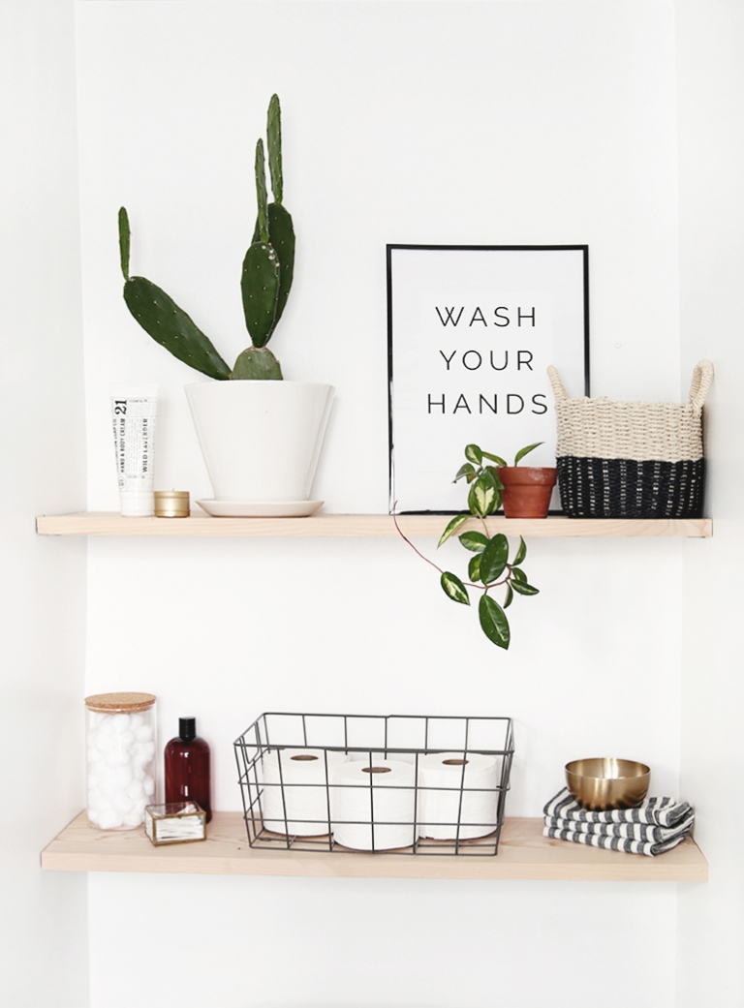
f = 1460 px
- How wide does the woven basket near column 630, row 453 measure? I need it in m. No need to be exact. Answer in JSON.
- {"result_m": 0.2}
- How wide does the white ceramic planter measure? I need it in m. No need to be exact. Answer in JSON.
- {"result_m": 0.2}
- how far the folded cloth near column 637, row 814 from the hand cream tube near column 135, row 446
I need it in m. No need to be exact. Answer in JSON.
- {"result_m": 0.8}
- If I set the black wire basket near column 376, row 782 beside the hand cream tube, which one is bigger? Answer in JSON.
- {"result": "black wire basket"}
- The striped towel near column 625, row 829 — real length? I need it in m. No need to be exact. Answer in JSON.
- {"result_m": 0.2}
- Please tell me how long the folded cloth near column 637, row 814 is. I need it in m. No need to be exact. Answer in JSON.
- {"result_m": 0.2}
